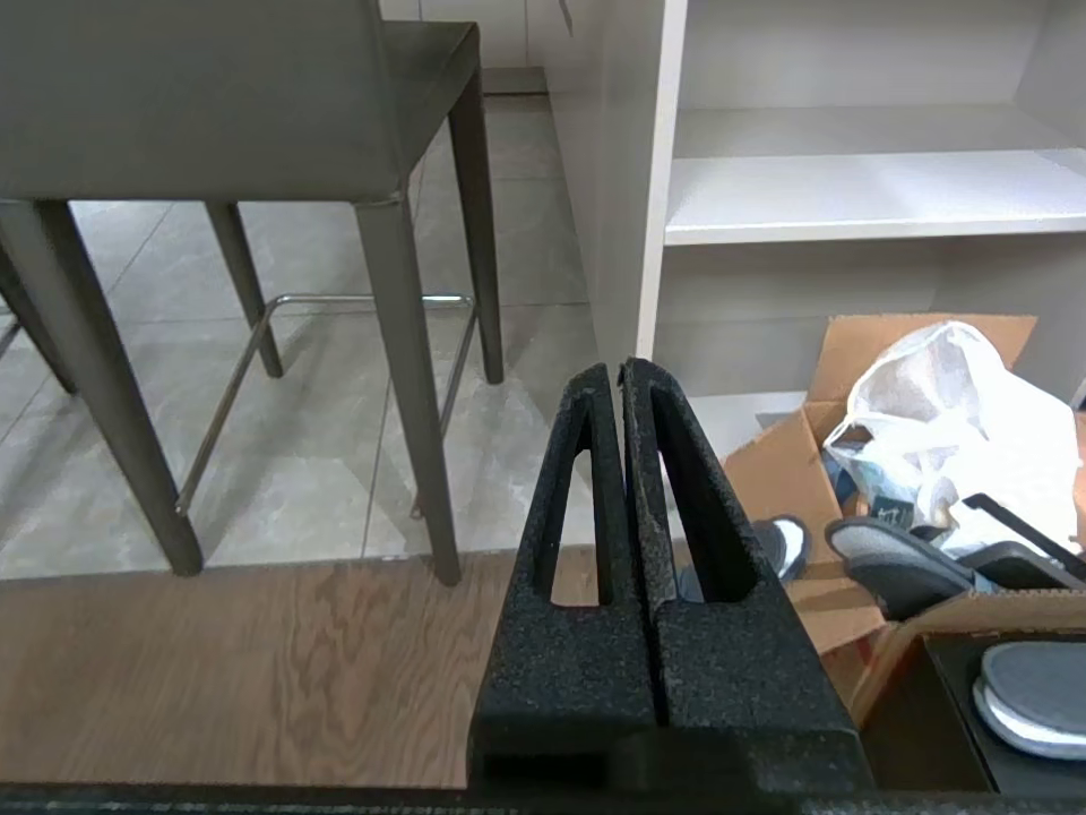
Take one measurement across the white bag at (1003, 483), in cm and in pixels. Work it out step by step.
Actual size ≈ 26.8 cm
Edge pixels: (868, 370), (1079, 548)
Size in the image = √((1079 - 868)² + (548 - 370)²) = 276 px
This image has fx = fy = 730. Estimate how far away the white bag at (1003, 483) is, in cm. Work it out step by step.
Distance = focal length × actual size / size in the image = 730 × 26.8 / 276 = 70.9 cm
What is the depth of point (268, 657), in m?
0.837
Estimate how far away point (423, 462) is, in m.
0.775
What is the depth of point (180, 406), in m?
1.157
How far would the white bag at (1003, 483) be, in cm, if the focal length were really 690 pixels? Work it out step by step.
Distance = focal length × actual size / size in the image = 690 × 26.8 / 276 = 67.0 cm
